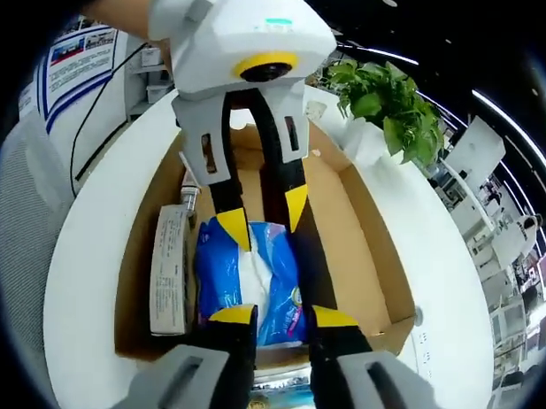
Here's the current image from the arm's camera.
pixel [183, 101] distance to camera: 3.5 inches
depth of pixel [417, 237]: 13.7 inches
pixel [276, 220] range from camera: 9.7 inches
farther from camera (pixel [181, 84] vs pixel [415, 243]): pixel [415, 243]
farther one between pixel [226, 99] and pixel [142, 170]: pixel [142, 170]
